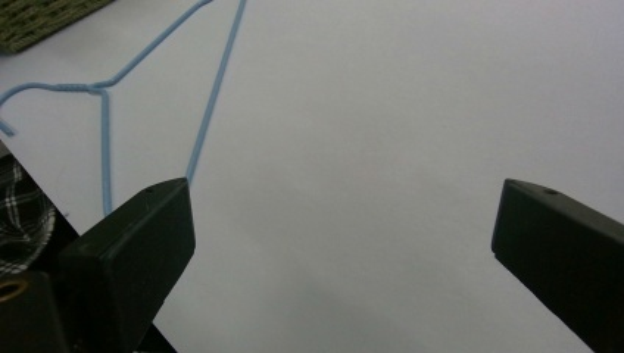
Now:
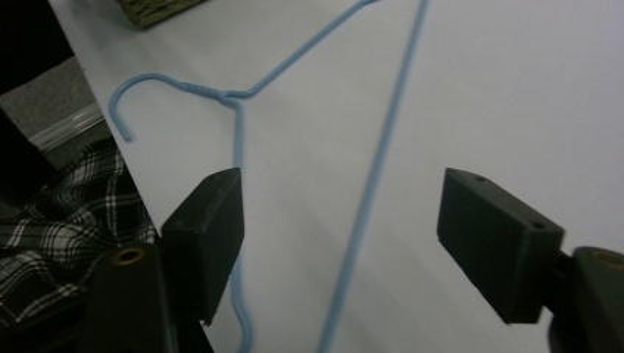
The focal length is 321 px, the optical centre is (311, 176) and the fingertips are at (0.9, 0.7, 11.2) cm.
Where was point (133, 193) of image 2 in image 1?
[32, 190]
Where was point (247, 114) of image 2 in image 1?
[112, 98]
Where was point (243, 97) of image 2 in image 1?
[108, 85]
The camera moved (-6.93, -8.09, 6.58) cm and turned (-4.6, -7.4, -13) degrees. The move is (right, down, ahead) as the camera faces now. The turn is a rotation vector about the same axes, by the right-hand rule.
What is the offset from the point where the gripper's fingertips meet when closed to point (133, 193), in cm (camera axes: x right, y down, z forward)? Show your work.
In image 1: (32, 190)
Lens distortion: small
Without the rotation = (32, 190) rotated by (4.6, 7.4, 13) degrees = (102, 111)
Disparity in y = 111 − 193 = -82 px
Pixels from centre = 111 − 176 = -65 px
Depth = (focal length × move down − pixels from centre × move ahead) / disparity = (321 × (-8.09) − (-65) × 6.58) / (-82) = (-2596.89 − (-427.7)) / (-82) = -2169.19 / (-82) = 26.5 cm
Right of the camera = (x − centre x) × depth / focal length = (133 − 311) × 26.5 / 321 = -14.7 cm
Down from the camera = (y − centre y) × depth / focal length = (193 − 176) × 26.5 / 321 = 1.4 cm
From the fingertips = (right, down, depth) − fingertips = (-14.7, 1.4, 26.5) − (0.9, 0.7, 11.2) = (-15.6, 0.7, 15.3) cm
Is that point where the fingertips would close? no
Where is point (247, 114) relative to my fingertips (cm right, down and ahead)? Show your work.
In image 1: (112, 98)
Lens distortion: small
Without the rotation = (112, 98) rotated by (4.6, 7.4, 13) degrees = (185, 39)
Disparity in y = 39 − 114 = -75 px
Pixels from centre = 39 − 176 = -137 px
Depth = (focal length × move down − pixels from centre × move ahead) / disparity = (321 × (-8.09) − (-137) × 6.58) / (-75) = (-2596.89 − (-901.46)) / (-75) = -1695.43 / (-75) = 22.6 cm
Right of the camera = (x − centre x) × depth / focal length = (247 − 311) × 22.6 / 321 = -4.5 cm
Down from the camera = (y − centre y) × depth / focal length = (114 − 176) × 22.6 / 321 = -4.4 cm
From the fingertips = (right, down, depth) − fingertips = (-4.5, -4.4, 22.6) − (0.9, 0.7, 11.2) = (-5.4, -5.1, 11.4) cm
Is that point where the fingertips would close? no
